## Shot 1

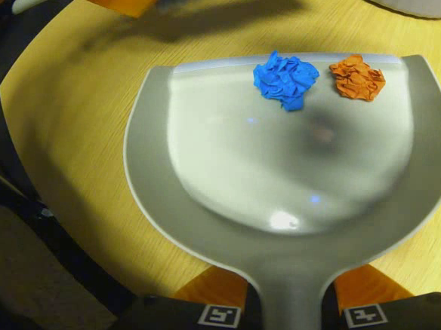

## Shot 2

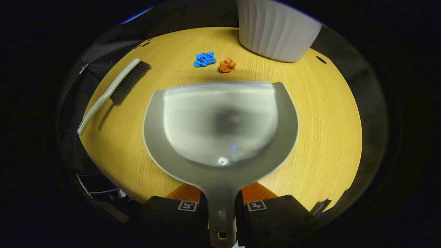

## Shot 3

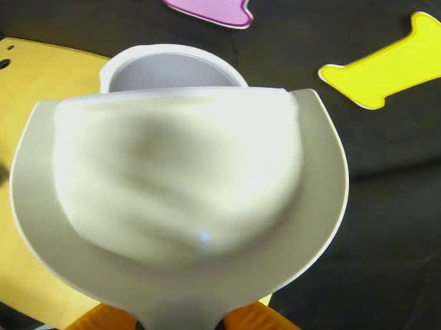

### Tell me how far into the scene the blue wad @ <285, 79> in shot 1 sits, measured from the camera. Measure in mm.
About 154 mm

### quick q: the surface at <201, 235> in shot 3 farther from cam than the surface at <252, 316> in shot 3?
Yes

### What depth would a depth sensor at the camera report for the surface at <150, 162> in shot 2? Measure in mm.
About 147 mm

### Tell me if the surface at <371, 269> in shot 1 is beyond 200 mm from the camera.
No

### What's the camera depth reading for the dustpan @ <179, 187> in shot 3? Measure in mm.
About 159 mm

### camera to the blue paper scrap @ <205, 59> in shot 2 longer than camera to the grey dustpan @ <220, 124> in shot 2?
Yes

